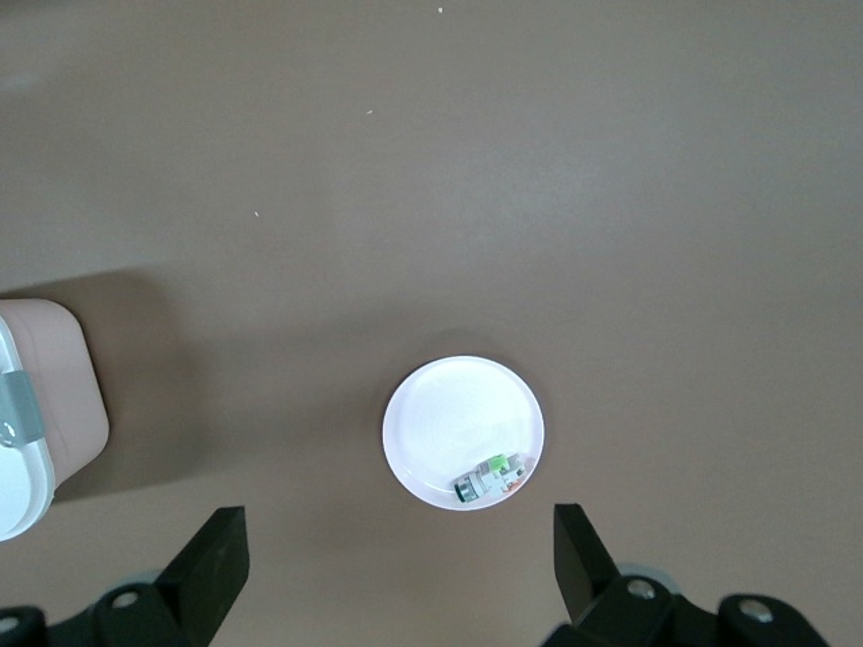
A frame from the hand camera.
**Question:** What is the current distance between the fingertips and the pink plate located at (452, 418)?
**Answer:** 44.8 centimetres.

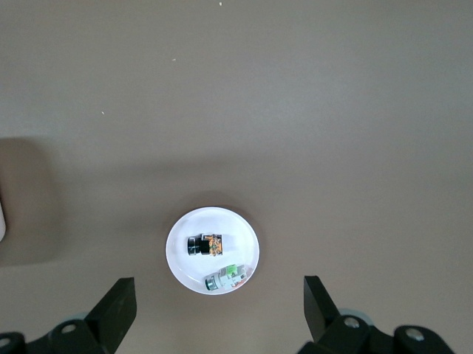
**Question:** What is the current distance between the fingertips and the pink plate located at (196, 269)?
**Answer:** 44.6 centimetres.

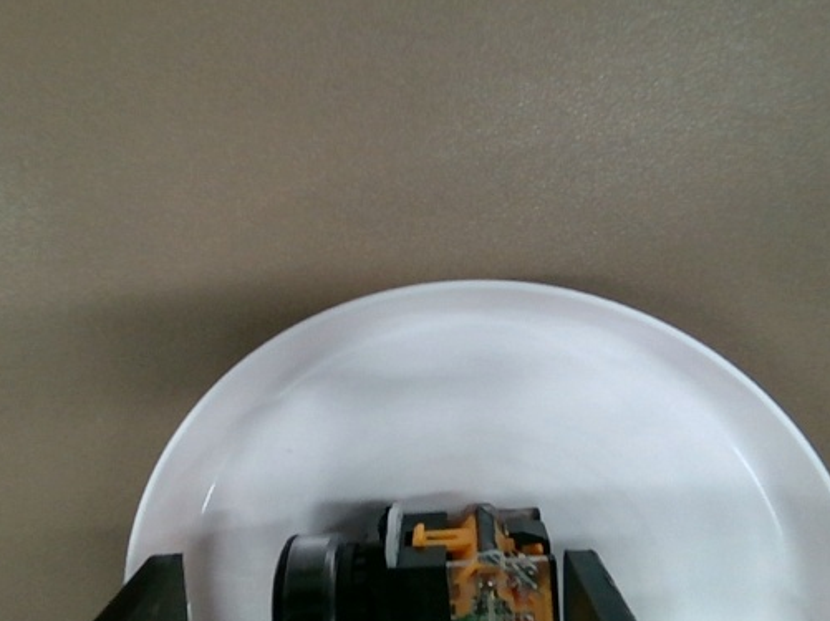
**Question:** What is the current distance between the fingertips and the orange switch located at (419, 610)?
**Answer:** 2.0 centimetres.

